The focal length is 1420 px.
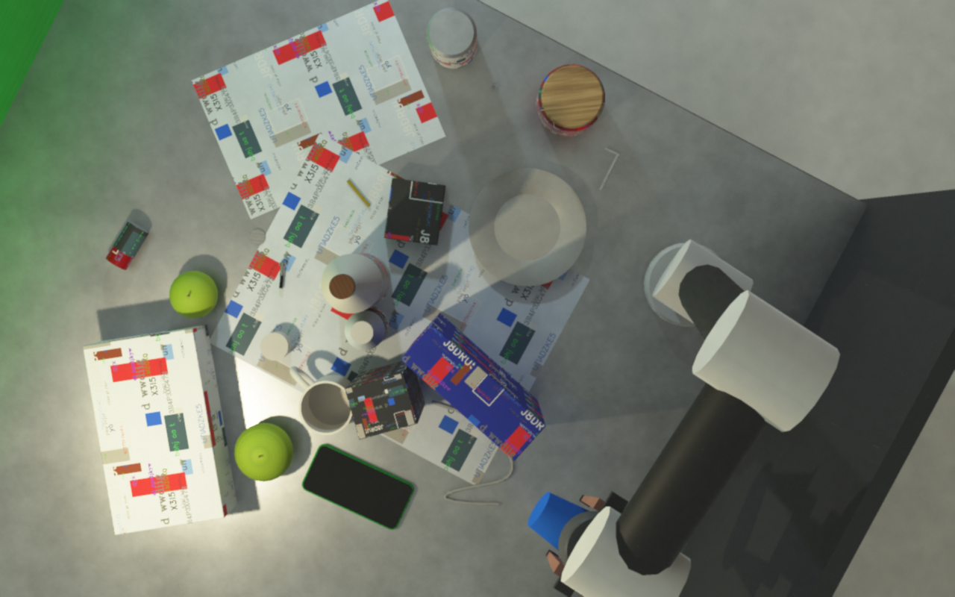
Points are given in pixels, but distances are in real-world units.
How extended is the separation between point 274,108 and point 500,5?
2.484 feet

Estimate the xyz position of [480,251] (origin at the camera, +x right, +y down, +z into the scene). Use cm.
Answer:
(0.4, -6.6, 197.3)

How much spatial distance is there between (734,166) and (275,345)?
686 mm

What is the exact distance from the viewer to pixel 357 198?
78.12 inches

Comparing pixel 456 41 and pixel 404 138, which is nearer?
pixel 456 41

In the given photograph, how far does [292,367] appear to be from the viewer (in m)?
1.938

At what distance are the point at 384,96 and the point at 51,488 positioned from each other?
0.726m

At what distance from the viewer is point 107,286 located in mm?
1992

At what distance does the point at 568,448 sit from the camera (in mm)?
1997

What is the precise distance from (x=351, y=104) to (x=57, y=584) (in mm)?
797

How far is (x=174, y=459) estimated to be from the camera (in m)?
1.901

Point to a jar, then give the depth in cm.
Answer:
[570, 100], 185.8 cm

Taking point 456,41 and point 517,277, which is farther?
point 517,277

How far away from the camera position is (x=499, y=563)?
2.004 metres

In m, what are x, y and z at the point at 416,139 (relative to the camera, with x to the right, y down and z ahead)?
(-0.085, -0.222, 1.980)

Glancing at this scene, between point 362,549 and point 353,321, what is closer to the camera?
point 353,321

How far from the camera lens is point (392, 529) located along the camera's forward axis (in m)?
1.996

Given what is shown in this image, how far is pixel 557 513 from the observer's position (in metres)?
1.659
